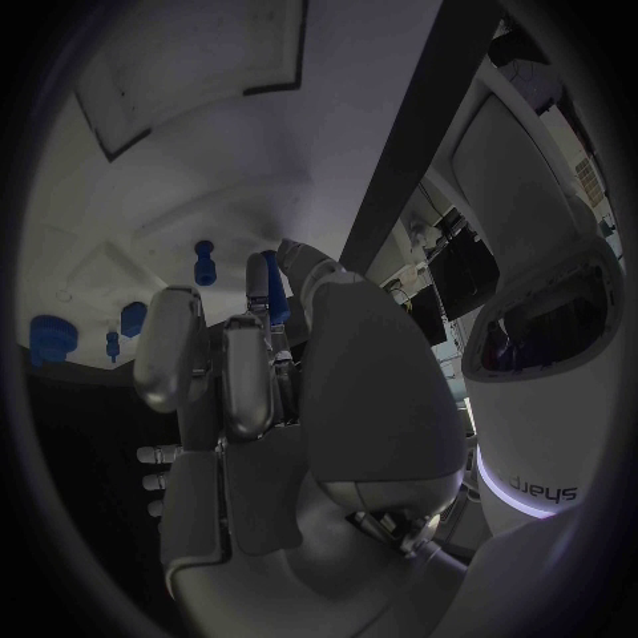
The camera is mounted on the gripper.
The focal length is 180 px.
[request] Distance from camera: which is greater, the spot at (278, 182) or the spot at (318, 117)?
[reply] the spot at (278, 182)
[request] How far from the camera would you say the spot at (303, 136) is?
[reply] 7.1 centimeters
[request] How much extra distance from the camera does the spot at (367, 226) have compared with the spot at (289, 148)?
[reply] 9.5 centimeters
[request] Between the spot at (367, 226) and the spot at (303, 136), how far is it?
[reply] 11.4 centimeters
